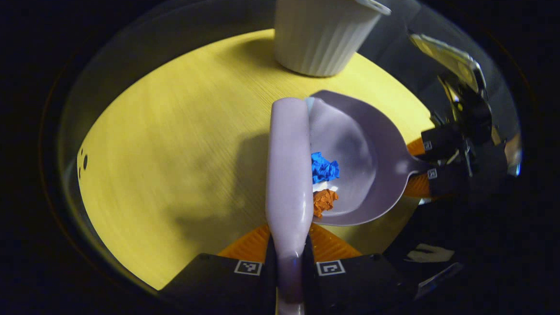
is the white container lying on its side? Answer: No, it's standing upright.
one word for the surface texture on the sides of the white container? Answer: ribbed
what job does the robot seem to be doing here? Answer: sweeping scraps into a dustpan
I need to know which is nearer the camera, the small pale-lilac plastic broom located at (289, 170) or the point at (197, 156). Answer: The small pale-lilac plastic broom located at (289, 170).
